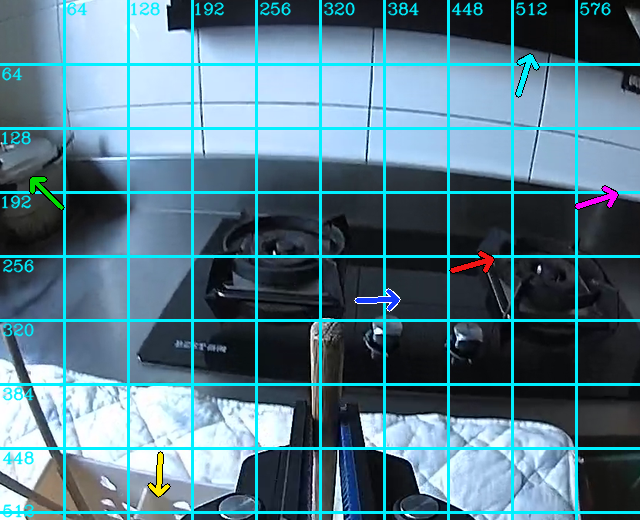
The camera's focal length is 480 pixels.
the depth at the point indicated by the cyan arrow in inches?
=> Roughly 30 in
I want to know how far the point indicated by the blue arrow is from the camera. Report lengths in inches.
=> Roughly 28 in
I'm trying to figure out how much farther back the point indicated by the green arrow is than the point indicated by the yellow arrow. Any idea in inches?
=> Roughly 21 in
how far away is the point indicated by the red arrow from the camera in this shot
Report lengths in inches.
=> Roughly 30 in
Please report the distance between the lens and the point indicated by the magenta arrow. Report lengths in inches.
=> Roughly 34 in
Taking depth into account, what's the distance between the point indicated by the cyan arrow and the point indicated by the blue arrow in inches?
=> Roughly 20 in
